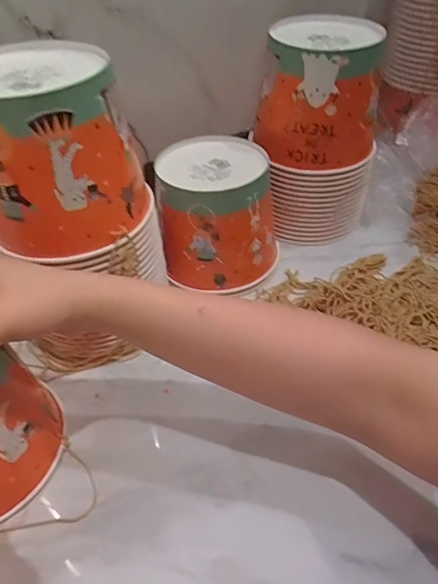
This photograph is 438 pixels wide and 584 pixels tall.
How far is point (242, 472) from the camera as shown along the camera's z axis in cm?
38.8

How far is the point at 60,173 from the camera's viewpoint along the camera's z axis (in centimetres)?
33.8

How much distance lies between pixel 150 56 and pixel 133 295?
1.173 ft

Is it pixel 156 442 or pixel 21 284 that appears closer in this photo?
pixel 21 284

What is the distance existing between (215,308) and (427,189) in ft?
1.523

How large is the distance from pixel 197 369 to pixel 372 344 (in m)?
0.129

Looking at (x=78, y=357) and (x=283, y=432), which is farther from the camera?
(x=78, y=357)

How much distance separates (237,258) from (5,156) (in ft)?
0.881

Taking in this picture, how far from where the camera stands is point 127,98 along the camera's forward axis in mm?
548

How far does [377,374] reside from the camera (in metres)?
0.297

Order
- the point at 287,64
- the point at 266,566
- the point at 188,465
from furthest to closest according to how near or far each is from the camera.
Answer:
the point at 287,64, the point at 188,465, the point at 266,566

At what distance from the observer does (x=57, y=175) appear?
0.338m

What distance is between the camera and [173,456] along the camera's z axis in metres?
0.402

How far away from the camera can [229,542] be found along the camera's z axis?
0.348m

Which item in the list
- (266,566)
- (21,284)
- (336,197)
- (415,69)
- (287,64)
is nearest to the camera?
(21,284)

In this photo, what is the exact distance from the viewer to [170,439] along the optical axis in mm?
413

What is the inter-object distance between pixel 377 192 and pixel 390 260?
108mm

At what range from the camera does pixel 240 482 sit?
382 millimetres

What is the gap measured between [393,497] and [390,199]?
1.342 feet

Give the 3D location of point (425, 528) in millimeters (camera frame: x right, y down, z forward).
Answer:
(170, 194, 355)

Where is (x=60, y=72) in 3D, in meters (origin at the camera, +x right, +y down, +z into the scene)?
(-0.132, -0.184, 0.364)

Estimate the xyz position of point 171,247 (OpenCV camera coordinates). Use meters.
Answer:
(-0.057, -0.053, 0.523)
